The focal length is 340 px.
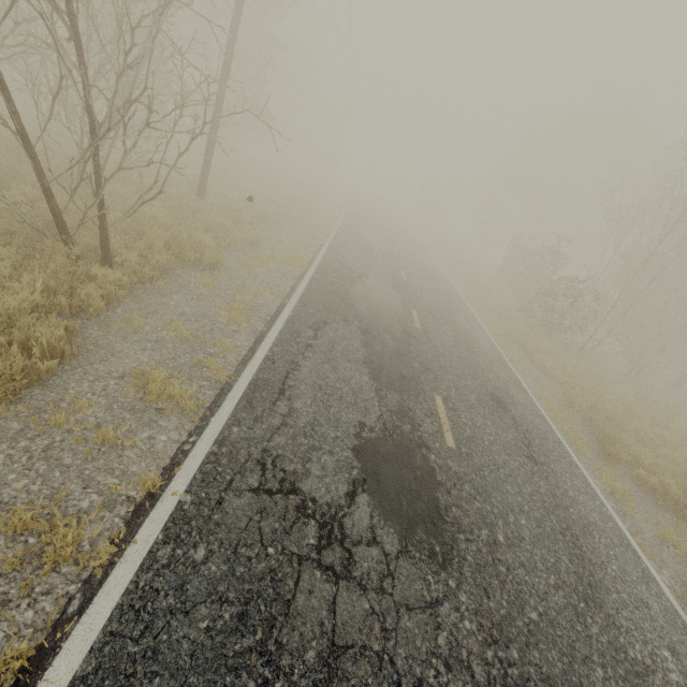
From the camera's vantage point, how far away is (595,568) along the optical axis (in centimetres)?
496

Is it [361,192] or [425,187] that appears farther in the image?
[425,187]

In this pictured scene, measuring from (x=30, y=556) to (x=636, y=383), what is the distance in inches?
816

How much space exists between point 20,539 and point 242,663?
81.2 inches

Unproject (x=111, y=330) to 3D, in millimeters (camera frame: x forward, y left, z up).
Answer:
(5273, 3568, 206)

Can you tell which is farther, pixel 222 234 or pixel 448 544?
pixel 222 234

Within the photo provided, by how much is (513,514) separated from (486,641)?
2104mm

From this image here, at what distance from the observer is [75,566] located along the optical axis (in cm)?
279

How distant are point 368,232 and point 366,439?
18.3 meters

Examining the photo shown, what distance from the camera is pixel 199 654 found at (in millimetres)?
2533

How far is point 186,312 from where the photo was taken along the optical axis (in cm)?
648

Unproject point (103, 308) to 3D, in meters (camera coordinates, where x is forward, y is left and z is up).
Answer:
(5.44, 3.80, 0.55)

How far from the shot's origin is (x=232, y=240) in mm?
10281

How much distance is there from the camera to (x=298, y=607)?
302 centimetres

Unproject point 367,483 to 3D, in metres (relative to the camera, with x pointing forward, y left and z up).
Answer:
(4.48, -0.32, -1.83)

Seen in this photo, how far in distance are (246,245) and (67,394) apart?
7.86 m

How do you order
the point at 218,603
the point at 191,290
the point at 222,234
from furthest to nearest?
the point at 222,234 → the point at 191,290 → the point at 218,603

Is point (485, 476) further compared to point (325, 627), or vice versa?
point (485, 476)

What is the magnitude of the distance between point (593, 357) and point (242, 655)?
2073cm

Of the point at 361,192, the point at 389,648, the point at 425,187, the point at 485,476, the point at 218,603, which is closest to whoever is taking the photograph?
the point at 218,603

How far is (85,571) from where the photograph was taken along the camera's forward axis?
2777 millimetres

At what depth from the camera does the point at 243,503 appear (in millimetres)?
3629
